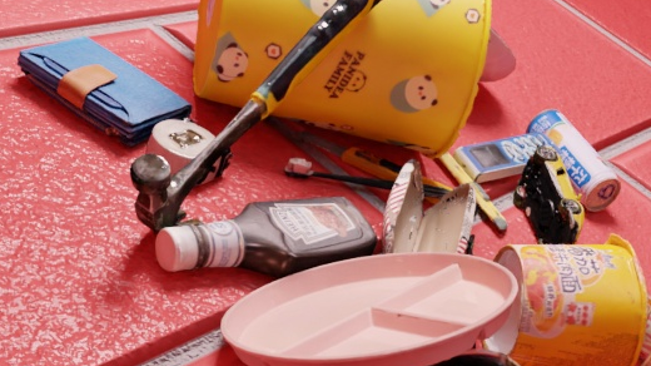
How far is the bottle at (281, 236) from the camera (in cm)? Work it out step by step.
Edge pixels: (156, 248), (376, 232)
Real span across the view: about 19.0 cm
Span in the image = sqrt((376 - 156)^2 + (248 - 232)^2) = 221 px
Focal length: about 1150 px
Depth = focal length * real span / span in the image = 1150 * 19.0 / 221 = 98.9 cm
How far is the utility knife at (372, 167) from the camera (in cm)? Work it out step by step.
Edge pixels: (296, 133), (440, 193)
Real span across the view: about 16.2 cm
Span in the image = sqrt((440 - 296)^2 + (193 - 133)^2) = 156 px
Depth = focal length * real span / span in the image = 1150 * 16.2 / 156 = 119.4 cm
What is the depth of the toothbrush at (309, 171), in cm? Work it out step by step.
Edge pixels: (285, 166), (446, 192)
Real span across the view: about 16.3 cm
Span in the image = sqrt((446 - 285)^2 + (192 - 166)^2) = 163 px
Depth = focal length * real span / span in the image = 1150 * 16.3 / 163 = 115.0 cm
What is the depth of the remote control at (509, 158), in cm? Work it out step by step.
Edge pixels: (459, 161), (551, 144)
Real span across the view: about 10.6 cm
Span in the image = sqrt((551 - 459)^2 + (161 - 144)^2) = 94 px
Depth = focal length * real span / span in the image = 1150 * 10.6 / 94 = 129.7 cm
